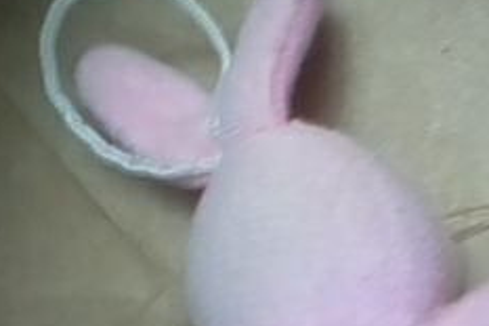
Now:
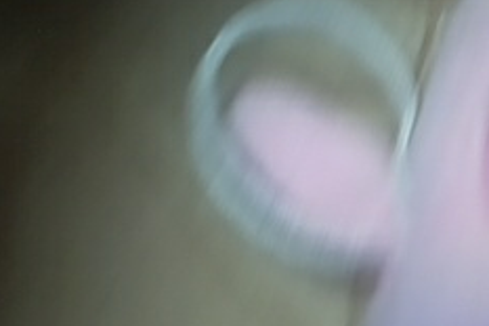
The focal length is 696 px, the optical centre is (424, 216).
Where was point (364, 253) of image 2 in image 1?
[190, 180]
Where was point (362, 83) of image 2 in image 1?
[191, 41]
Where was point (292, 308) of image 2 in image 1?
[143, 247]
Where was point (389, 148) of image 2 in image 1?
[210, 91]
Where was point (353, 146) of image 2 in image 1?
[182, 93]
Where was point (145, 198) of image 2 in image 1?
[9, 158]
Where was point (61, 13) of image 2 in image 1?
out of view
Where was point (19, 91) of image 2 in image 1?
out of view
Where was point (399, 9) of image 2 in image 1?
out of view
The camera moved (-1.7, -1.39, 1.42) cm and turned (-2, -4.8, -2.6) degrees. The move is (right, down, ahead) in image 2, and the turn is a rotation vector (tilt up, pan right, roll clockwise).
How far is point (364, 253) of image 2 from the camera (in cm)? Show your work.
Match in image 1: (190, 180)
Lens distortion: small
With the camera's turn undone = (190, 180) rotated by (2, 4.8, 2.6) degrees = (255, 148)
Parallax in x = 255 - 364 = -109 px
Pixels from centre = 255 - 424 = -169 px
Depth = (focal length * move right - pixels from centre * move ahead) / parallax = (696 * (-1.7) - (-169) * 1.42) / (-109) = (-1183.2 - (-239.98)) / (-109) = -943.22 / (-109) = 8.7 cm
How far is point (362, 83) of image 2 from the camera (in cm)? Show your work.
Match in image 1: (191, 41)
Lens distortion: small
With the camera's turn undone = (191, 41) rotated by (2, 4.8, 2.6) degrees = (261, 10)
Parallax in x = 261 - 362 = -101 px
Pixels from centre = 261 - 424 = -163 px
Depth = (focal length * move right - pixels from centre * move ahead) / parallax = (696 * (-1.7) - (-163) * 1.42) / (-101) = (-1183.2 - (-231.46)) / (-101) = -951.74 / (-101) = 9.4 cm
